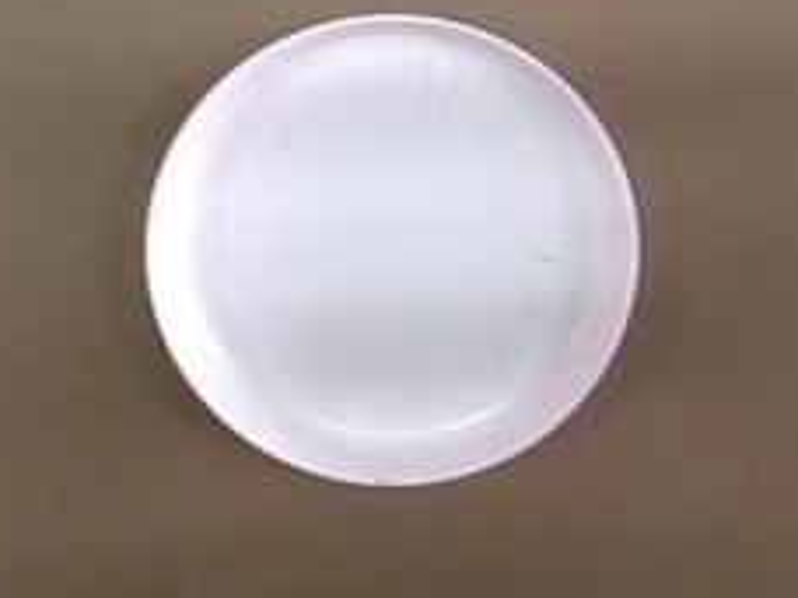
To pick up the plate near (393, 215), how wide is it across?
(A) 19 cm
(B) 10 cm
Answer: A
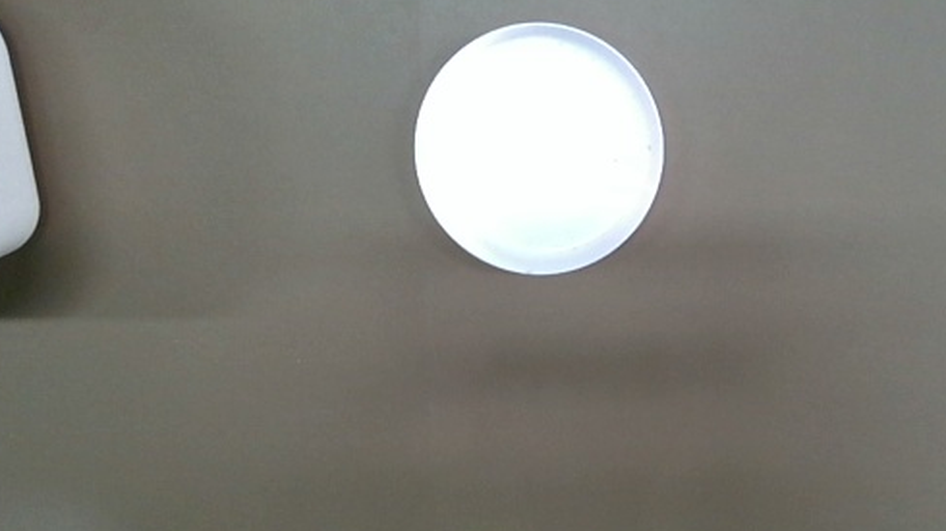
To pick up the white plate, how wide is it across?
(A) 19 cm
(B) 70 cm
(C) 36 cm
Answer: A
